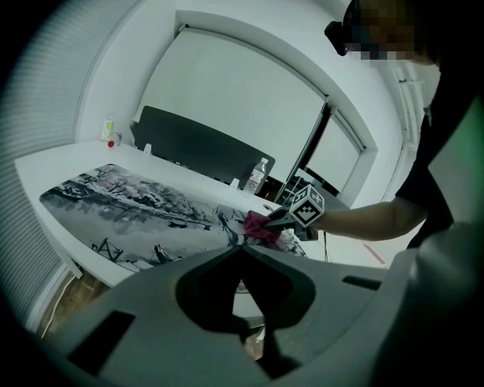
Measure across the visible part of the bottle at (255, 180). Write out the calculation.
Actual size ~ 20.3 cm
Endpoints: (248, 194), (266, 160)
Apparent size = sqrt((266 - 248)**2 + (194 - 160)**2) = 38 px
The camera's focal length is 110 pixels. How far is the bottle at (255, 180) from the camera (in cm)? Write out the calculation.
Depth = focal length * actual size / apparent size = 110 * 20.3 / 38 = 58.8 cm
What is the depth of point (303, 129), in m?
0.767
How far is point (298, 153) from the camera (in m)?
0.838
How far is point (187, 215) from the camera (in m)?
0.295
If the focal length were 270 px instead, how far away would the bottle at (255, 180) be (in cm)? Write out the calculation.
Depth = focal length * actual size / apparent size = 270 * 20.3 / 38 = 144.2 cm
